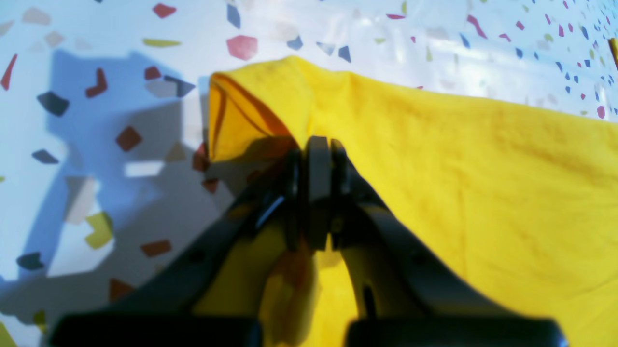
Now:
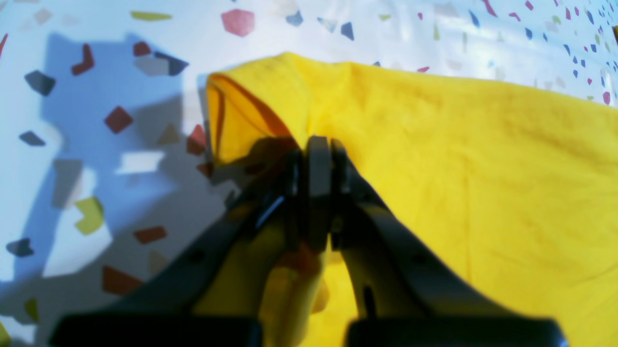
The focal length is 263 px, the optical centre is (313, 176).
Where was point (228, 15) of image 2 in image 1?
[232, 41]
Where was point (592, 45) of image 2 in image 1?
[586, 60]
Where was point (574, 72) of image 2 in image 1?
[567, 88]
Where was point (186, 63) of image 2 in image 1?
[193, 86]
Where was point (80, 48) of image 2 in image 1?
[94, 72]
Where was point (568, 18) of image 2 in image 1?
[561, 35]
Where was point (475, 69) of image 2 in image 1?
[467, 87]
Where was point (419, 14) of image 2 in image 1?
[412, 38]
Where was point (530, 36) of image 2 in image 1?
[520, 56]
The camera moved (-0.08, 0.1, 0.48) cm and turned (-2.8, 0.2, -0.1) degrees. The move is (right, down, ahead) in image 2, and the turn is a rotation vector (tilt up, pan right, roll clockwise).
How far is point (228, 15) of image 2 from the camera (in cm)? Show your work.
Same point in image 1: (232, 41)
Lens distortion: small
With the camera's turn undone = (232, 41) rotated by (2.8, -0.2, 0.1) degrees = (229, 24)
Disparity in y = 24 - 15 = 9 px, too small to triangulate
Depth ≈ 11.1 cm
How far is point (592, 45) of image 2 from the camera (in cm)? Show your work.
Same point in image 1: (586, 60)
Lens distortion: too large to triangulate
Depth ≈ 22.7 cm
